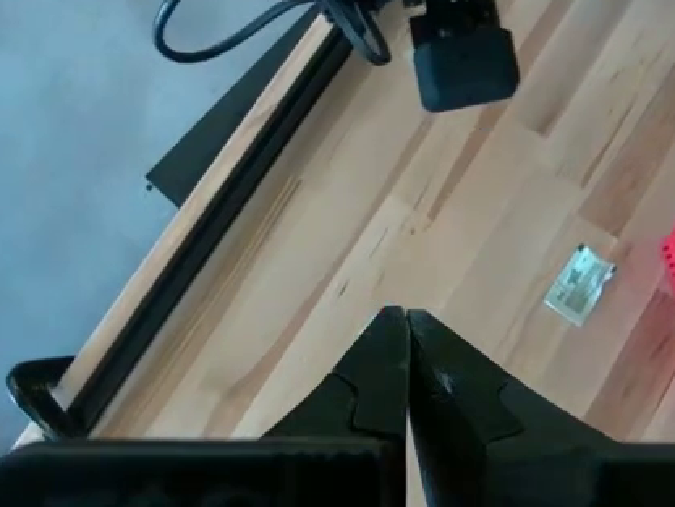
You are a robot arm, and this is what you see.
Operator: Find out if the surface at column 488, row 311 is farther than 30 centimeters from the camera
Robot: yes
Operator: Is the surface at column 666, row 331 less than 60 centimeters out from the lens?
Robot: yes
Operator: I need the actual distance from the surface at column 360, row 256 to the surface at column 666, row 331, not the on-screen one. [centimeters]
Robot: 25.1 centimeters
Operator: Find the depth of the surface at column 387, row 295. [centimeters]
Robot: 42.4 centimeters
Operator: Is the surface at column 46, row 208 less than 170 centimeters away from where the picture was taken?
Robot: yes
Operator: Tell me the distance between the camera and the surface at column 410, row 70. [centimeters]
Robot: 45.3 centimeters
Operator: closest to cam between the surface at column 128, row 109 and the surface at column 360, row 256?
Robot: the surface at column 360, row 256
